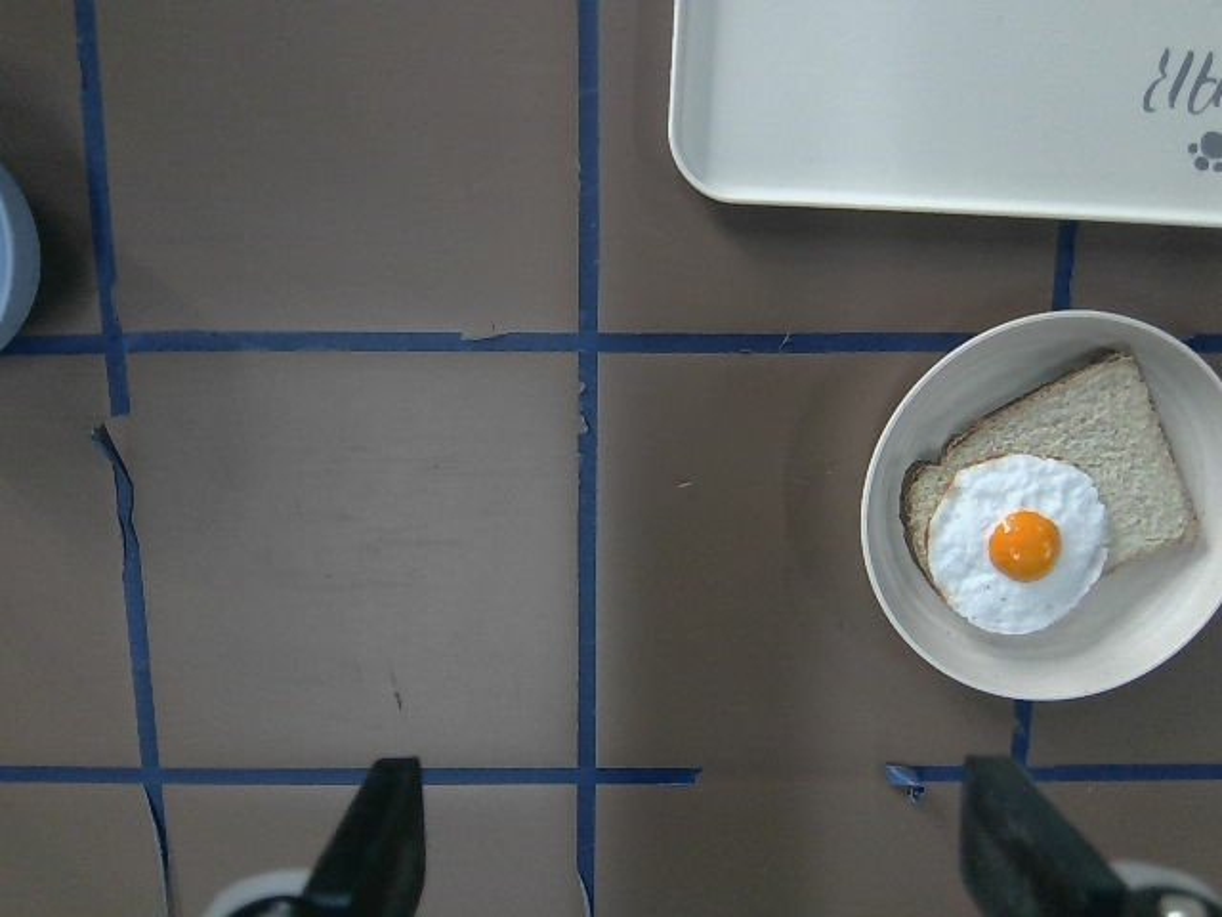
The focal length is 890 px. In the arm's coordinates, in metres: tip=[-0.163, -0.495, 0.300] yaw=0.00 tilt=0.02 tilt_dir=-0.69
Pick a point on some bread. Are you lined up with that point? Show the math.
Bread: pixel (1093, 419)
Where the gripper would land: (634, 497)
Gap right in the picture ≈ 0.229 m
Gap up in the picture ≈ 0.037 m
Picture right, in the arm's axes = (cos(yaw), sin(yaw)) = (cos(0.00), sin(0.00)) = (1.000, 0.000)
Picture up, in the arm's axes = (-sin(yaw), cos(yaw)) = (0.000, 1.000)
Move = gap right × picture right + gap up × picture up = 0.229 × (1.000, 0.000) + 0.037 × (0.000, 1.000) = (0.229, 0.037) m
Target = tip + move = (-0.163, -0.495) + (0.229, 0.037) = (0.066, -0.458) m
Distance to move = √(0.229² + 0.037²) = 0.232 m
Lined up (within 0.02 m)? 0.232 ≥ 0.02, so no
